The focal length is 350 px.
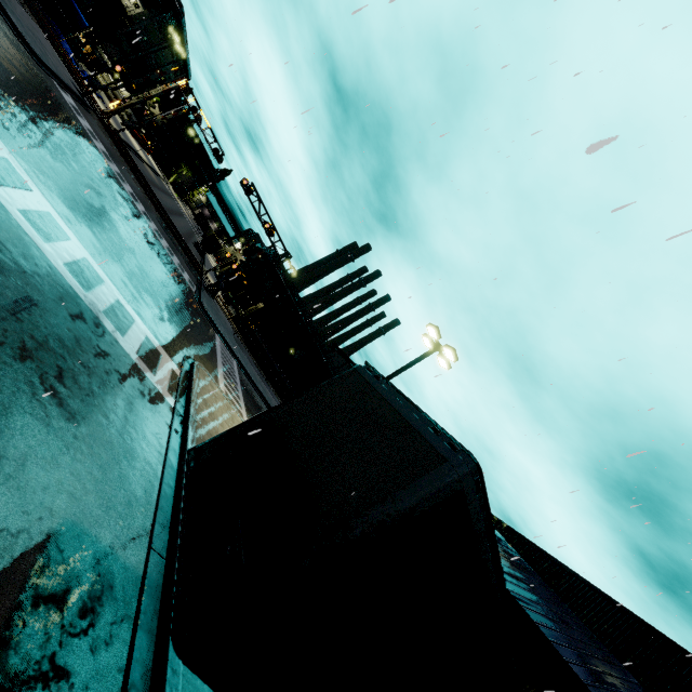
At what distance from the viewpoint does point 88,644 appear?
400 cm

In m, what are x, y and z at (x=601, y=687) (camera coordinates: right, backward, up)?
(6.51, -8.81, -8.69)

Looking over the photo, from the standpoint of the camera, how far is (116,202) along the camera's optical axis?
60.3 ft

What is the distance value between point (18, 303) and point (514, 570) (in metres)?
16.6

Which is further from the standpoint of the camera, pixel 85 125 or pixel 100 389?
pixel 85 125

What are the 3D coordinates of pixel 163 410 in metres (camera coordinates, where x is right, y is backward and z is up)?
(-5.02, -9.53, -1.77)

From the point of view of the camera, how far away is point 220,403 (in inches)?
569

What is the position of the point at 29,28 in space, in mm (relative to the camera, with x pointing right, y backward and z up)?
(-19410, -21234, 19476)

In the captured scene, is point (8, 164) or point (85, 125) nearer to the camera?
point (8, 164)

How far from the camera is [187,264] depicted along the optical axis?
32.8m

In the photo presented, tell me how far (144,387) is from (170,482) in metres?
2.89

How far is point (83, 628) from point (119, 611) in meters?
0.64

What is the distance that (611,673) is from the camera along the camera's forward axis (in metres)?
10.5

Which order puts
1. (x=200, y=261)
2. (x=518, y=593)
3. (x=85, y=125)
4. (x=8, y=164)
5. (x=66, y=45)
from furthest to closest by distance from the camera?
1. (x=200, y=261)
2. (x=66, y=45)
3. (x=85, y=125)
4. (x=518, y=593)
5. (x=8, y=164)

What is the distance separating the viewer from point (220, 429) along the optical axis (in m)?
12.4

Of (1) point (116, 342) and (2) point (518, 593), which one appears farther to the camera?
(2) point (518, 593)

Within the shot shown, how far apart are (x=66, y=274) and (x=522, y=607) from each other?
15165mm

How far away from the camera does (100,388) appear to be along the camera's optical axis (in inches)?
282

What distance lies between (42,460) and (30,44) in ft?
85.6

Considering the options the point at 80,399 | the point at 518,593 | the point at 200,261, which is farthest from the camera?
the point at 200,261

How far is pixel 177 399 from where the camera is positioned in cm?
1077

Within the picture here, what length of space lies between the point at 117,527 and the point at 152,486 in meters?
1.59

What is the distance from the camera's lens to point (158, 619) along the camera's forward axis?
510 cm
